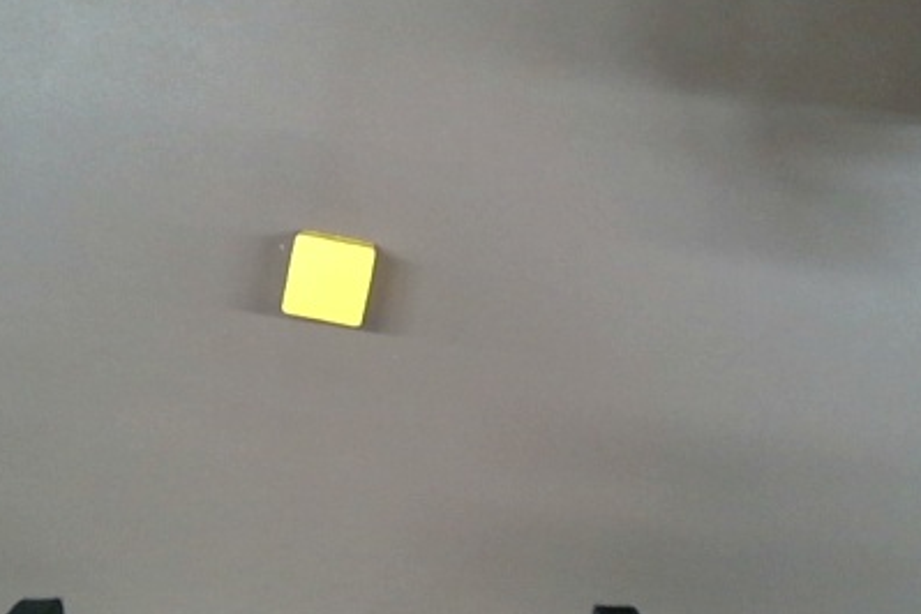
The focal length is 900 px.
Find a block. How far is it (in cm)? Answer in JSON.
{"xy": [333, 280], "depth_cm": 55.3}
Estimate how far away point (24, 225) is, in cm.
59.1
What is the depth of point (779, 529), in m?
0.626
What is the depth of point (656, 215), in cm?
59.4
